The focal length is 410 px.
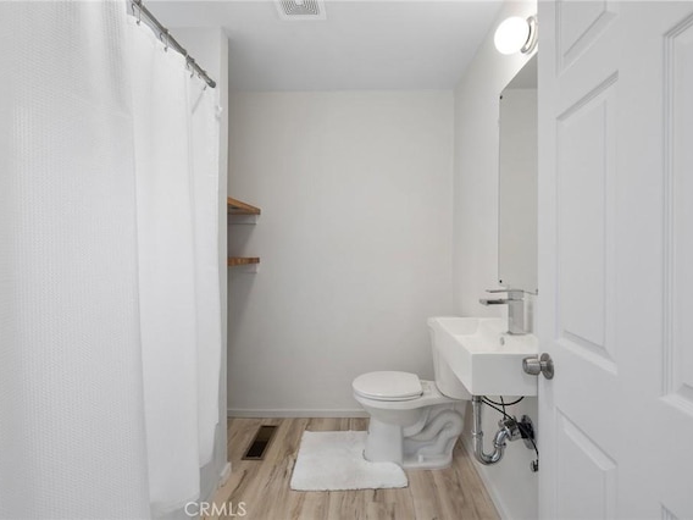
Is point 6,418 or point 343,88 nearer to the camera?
point 6,418

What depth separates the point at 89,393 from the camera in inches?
35.9

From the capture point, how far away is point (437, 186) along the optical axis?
9.81 ft

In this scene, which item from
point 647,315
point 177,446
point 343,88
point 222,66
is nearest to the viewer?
point 647,315

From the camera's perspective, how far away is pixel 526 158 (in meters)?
1.66

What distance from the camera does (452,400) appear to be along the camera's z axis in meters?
2.31

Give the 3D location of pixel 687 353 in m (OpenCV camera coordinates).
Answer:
(0.49, 0.14, 0.59)

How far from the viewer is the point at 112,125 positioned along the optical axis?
100 centimetres

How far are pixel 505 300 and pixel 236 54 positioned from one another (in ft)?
6.79

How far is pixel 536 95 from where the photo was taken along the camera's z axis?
5.17ft

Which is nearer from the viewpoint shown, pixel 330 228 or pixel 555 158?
pixel 555 158

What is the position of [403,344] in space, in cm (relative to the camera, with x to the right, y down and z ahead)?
(42, 62, 301)

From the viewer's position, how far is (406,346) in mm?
3007

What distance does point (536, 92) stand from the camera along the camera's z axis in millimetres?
1582

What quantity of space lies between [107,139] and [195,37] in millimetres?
1493

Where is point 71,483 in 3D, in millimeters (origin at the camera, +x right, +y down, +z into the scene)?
(-569, 463, 868)

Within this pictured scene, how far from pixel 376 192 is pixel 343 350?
3.89 feet

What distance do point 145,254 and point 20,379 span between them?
0.56m

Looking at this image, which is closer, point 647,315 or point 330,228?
point 647,315

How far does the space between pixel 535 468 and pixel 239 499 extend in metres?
1.39

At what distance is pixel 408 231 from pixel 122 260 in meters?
2.24

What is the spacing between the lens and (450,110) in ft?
9.73

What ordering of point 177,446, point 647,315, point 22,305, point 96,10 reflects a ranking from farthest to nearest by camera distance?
point 177,446 → point 96,10 → point 22,305 → point 647,315
